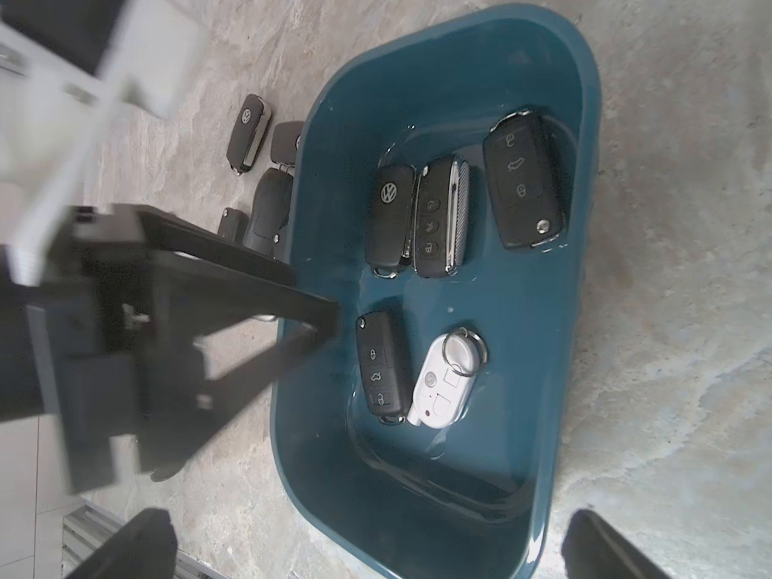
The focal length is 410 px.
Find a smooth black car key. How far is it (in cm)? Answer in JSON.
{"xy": [444, 185], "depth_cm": 23.4}
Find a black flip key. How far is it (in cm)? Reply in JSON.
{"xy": [395, 183], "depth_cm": 26.0}
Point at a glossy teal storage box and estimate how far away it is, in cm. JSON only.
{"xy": [436, 503], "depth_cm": 24.6}
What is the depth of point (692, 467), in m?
0.18
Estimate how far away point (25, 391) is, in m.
0.14
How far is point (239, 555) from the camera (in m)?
0.38
